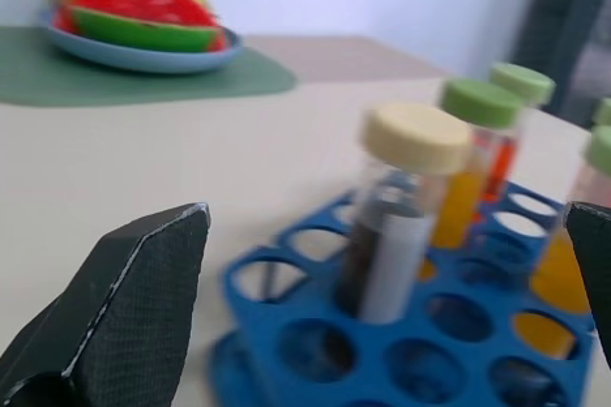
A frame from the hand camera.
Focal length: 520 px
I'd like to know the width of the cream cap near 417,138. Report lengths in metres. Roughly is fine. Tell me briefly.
Width-wise, the cream cap near 417,138 comes in at 0.04 m.

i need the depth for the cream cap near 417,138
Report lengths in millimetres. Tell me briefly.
From the lens, the cream cap near 417,138 is about 166 mm away.

